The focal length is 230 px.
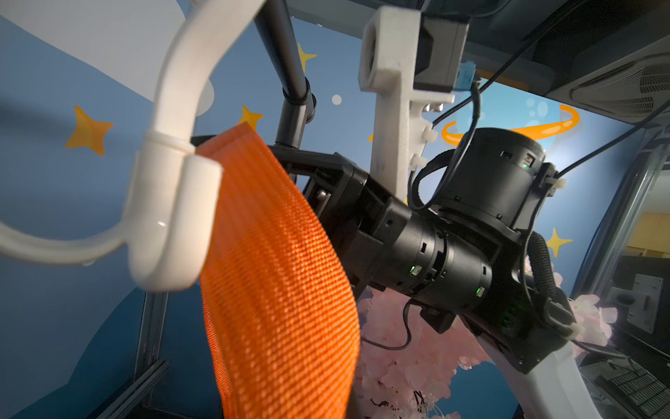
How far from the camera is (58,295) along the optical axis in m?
0.357

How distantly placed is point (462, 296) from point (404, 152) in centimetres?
10.1

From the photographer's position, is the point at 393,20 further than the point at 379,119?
No

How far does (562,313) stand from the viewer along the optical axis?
6.67 inches

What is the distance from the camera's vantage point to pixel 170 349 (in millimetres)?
606

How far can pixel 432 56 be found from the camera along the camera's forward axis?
12.4 cm

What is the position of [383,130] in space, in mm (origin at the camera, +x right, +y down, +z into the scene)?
(32, -54, 139)

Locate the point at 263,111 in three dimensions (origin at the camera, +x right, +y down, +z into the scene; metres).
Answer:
(-0.155, -0.249, 0.539)

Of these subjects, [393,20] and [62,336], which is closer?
[393,20]

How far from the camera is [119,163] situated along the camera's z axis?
40.5 centimetres

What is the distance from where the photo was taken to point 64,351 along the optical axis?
1.267ft

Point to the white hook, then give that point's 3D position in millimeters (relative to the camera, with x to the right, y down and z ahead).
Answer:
(170, 203), at (-36, -5, 53)

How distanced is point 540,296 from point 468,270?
0.065 m

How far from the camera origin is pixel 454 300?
0.162 meters

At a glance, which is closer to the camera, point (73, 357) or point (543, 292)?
point (543, 292)

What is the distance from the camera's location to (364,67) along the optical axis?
0.137 meters

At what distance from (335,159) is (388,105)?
4.2cm

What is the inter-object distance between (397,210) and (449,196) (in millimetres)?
82

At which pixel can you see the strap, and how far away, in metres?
(275,272), 0.054 metres
